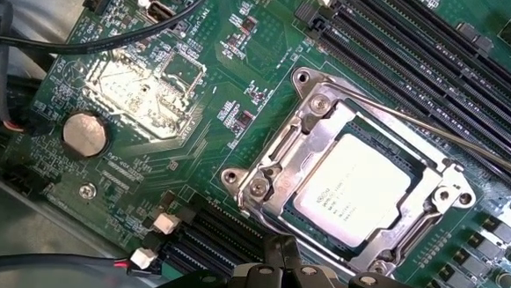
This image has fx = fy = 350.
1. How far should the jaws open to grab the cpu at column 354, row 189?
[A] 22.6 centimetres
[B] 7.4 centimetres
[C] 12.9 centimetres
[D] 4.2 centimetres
[D] 4.2 centimetres
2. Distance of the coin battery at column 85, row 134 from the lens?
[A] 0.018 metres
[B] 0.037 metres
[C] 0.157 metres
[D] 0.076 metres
[C] 0.157 metres
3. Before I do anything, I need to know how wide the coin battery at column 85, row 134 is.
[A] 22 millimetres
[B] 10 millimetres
[A] 22 millimetres
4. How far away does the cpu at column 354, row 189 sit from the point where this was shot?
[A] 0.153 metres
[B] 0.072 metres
[A] 0.153 metres
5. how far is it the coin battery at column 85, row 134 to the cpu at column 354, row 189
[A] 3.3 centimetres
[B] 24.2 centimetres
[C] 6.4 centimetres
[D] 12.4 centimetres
[D] 12.4 centimetres
